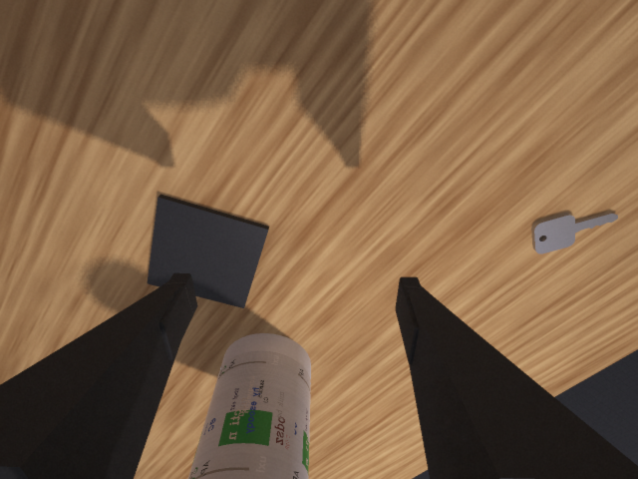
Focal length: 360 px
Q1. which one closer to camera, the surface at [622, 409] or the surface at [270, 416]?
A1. The surface at [270, 416].

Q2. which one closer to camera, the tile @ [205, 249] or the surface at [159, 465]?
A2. The tile @ [205, 249].

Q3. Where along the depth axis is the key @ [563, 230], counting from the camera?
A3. 19.3 centimetres.

